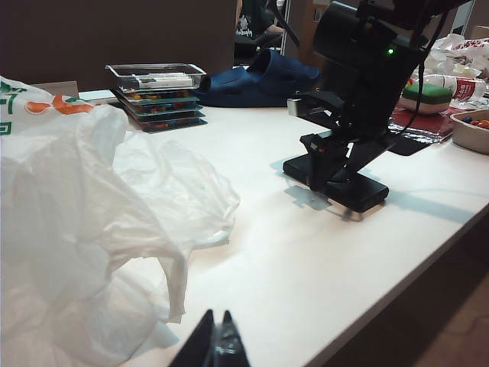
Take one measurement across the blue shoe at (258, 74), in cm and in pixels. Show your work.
True span ≈ 13.7 cm
Endpoints: (258, 52), (258, 107)
Span in the image = 107 − 52 = 55 px
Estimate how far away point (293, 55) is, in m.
0.97
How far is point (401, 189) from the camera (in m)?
0.51
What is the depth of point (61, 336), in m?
0.23
